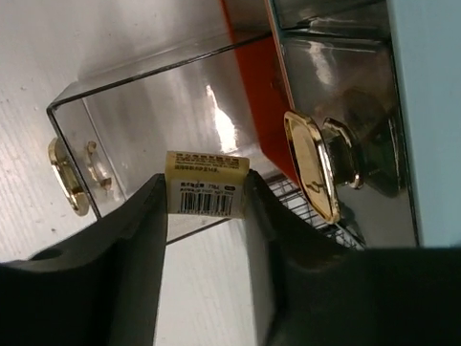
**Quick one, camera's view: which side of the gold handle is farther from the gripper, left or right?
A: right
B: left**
B

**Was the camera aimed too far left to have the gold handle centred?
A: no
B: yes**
A

